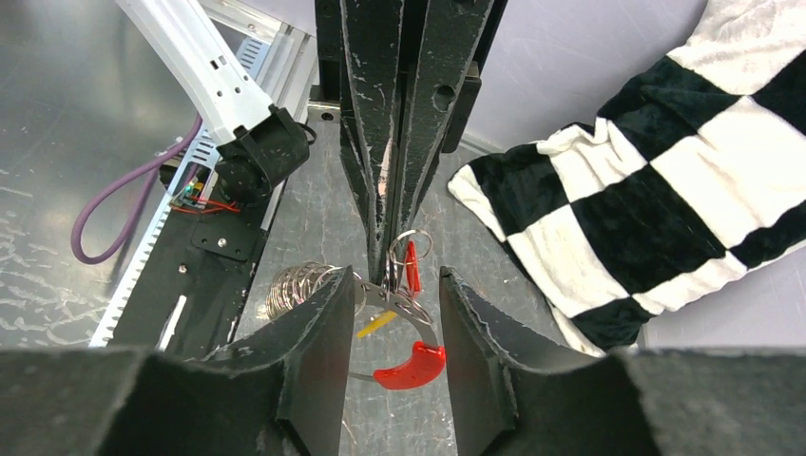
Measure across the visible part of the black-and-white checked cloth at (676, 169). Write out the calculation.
True size: about 30.8 cm
Edge pixels: (623, 88), (746, 273)
Size in the image = sqrt((746 - 623)^2 + (273 - 88)^2) = 222 px
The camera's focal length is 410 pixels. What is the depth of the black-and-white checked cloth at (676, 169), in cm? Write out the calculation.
Distance = focal length * true size / size in the image = 410 * 30.8 / 222 = 56.9 cm
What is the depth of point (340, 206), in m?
0.595
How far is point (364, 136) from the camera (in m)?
0.155
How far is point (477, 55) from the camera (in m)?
0.177
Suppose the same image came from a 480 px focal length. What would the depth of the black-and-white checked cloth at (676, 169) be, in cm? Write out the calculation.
Distance = focal length * true size / size in the image = 480 * 30.8 / 222 = 66.6 cm
